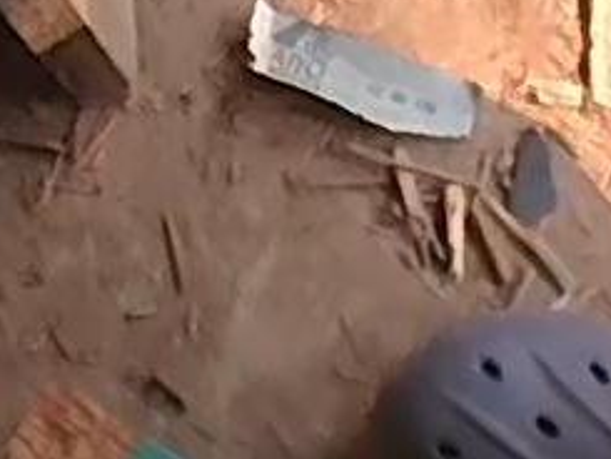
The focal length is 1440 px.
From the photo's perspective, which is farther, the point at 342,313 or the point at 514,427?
the point at 342,313

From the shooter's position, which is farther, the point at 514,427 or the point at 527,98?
the point at 527,98

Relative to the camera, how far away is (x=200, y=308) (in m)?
0.614

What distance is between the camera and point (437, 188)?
0.630m

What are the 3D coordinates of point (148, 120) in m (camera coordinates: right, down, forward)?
(-0.070, -0.048, 0.640)

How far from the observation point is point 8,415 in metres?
0.599

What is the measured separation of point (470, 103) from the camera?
0.646m

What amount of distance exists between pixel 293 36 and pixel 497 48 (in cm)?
9.3

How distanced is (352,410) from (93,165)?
0.522 feet

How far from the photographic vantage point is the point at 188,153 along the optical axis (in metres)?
0.633

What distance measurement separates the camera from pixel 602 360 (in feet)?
1.863

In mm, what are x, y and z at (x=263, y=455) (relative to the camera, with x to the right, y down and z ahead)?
(-18, 94, 602)

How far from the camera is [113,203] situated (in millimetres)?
638

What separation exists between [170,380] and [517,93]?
7.87 inches

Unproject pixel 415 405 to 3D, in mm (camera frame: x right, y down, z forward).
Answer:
(41, 66, 542)

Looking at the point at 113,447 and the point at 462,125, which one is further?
the point at 462,125

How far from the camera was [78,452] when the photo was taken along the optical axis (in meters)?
0.548

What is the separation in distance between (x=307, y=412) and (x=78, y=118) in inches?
6.59

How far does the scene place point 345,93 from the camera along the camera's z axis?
2.099ft

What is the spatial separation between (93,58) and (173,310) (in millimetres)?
112

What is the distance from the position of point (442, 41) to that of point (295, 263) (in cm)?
12.8
